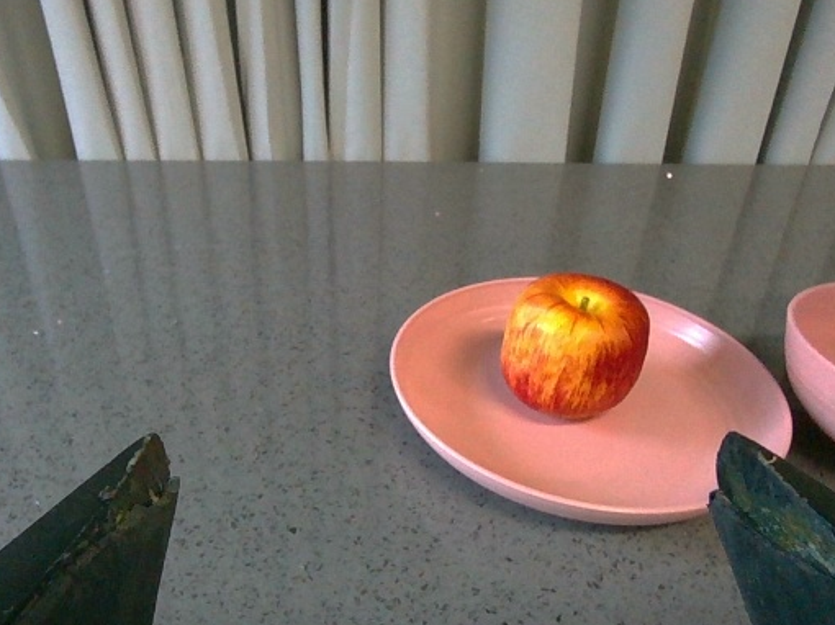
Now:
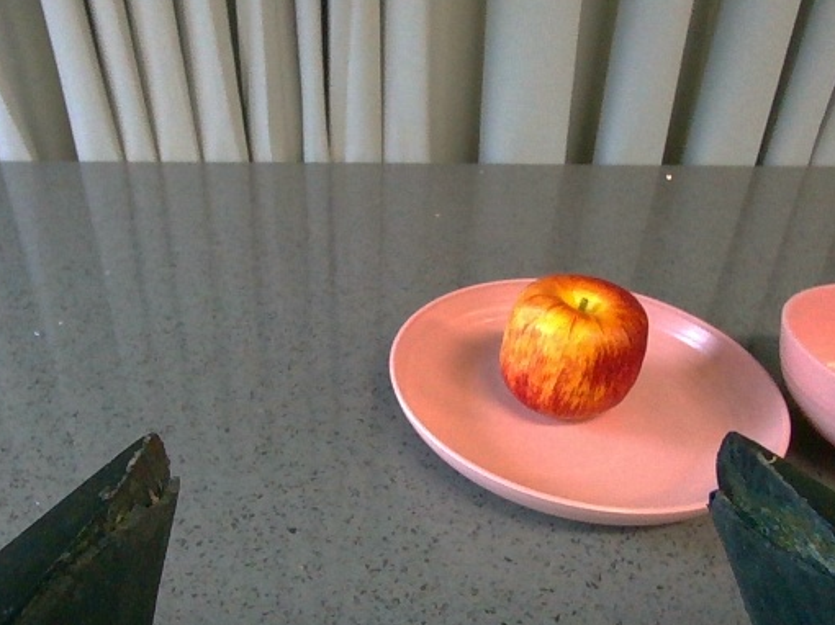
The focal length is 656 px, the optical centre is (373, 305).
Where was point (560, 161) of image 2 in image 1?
[560, 159]
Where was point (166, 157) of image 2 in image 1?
[165, 156]
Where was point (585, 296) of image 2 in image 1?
[586, 295]
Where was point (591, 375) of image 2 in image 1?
[592, 374]
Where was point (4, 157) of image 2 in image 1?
[2, 156]
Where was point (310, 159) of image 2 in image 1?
[310, 158]
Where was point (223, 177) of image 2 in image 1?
[223, 176]
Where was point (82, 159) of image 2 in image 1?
[81, 158]
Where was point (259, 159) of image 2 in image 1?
[259, 157]
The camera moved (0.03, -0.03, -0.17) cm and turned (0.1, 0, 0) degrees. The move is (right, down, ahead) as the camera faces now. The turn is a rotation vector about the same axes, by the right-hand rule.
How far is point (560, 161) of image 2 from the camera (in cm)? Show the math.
In image 1: (560, 159)
Lens distortion: small
Corrected for the turn = (560, 159) rotated by (-0.1, 0, 0) degrees = (560, 160)
Shift in y = 160 - 161 = -1 px, too small to triangulate
Estimated depth ≈ 72.6 cm
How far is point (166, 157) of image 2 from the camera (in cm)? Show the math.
In image 1: (165, 156)
Lens distortion: small
Corrected for the turn = (165, 156) rotated by (-0.1, 0, 0) degrees = (165, 157)
Shift in x = 165 - 166 = -1 px, too small to triangulate
Estimated depth ≈ 72.3 cm
